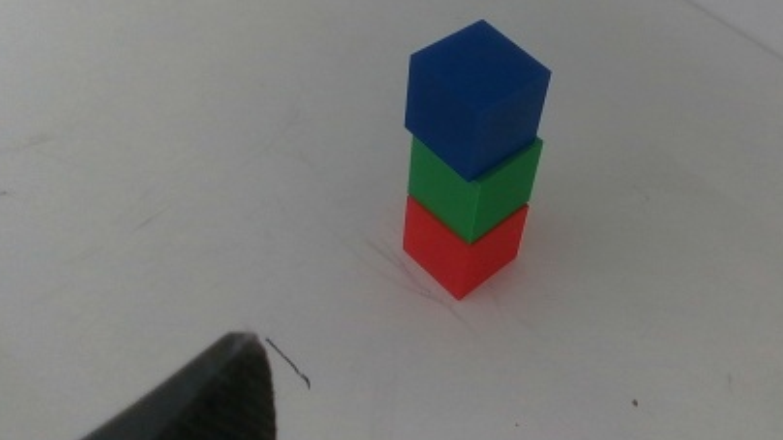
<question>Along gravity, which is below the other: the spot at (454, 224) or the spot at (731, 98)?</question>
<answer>spot at (731, 98)</answer>
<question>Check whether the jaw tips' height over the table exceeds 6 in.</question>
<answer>Yep</answer>
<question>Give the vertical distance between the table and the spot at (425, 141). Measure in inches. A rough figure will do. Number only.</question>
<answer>4</answer>
